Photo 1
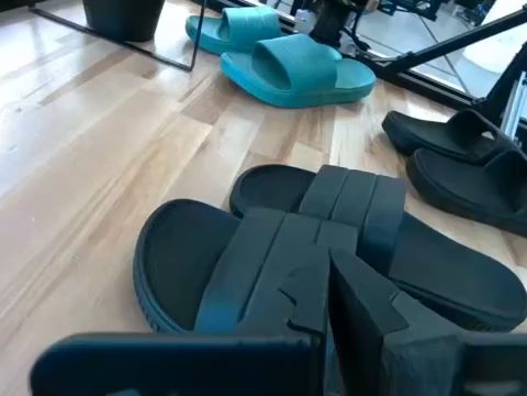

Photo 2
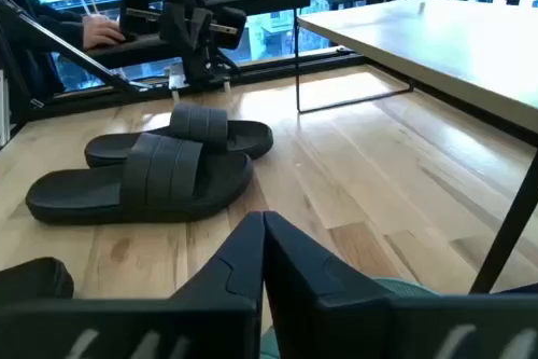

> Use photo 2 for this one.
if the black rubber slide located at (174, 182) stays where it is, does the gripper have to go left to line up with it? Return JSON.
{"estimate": true}
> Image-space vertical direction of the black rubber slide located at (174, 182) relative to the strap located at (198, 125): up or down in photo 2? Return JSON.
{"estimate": "down"}
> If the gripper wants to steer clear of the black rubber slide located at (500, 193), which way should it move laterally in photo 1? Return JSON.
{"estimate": "left"}
